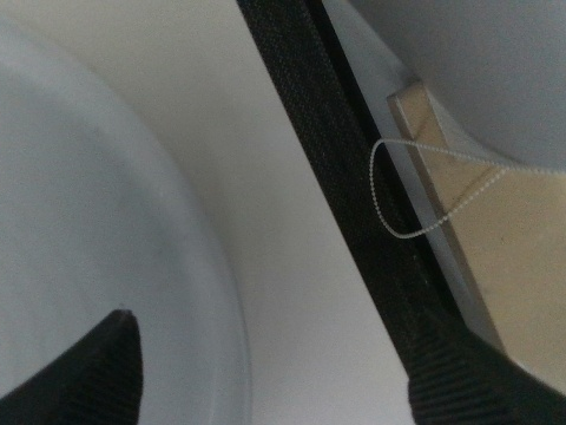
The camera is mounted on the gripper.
What's the distance to the grey bowl at <11, 236> from the camera position? Give it in centimetres. Format: JSON
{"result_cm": 15.7}
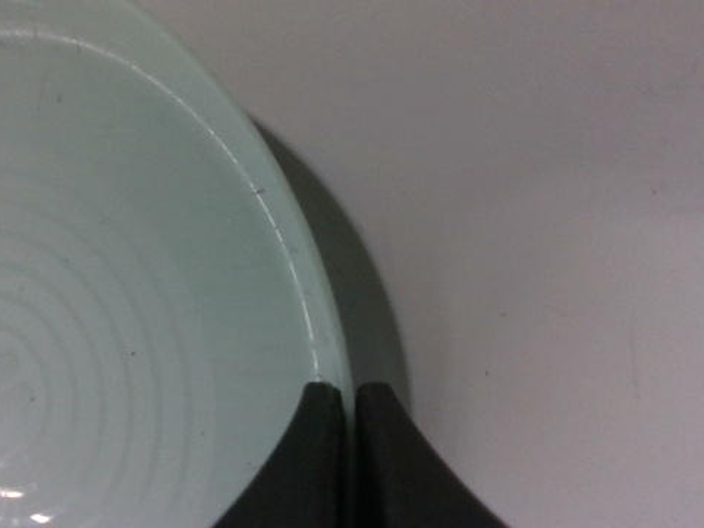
What's the distance to the green bowl at <46, 279> from the camera position? Give it in centimetres. Format: JSON
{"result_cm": 14.0}
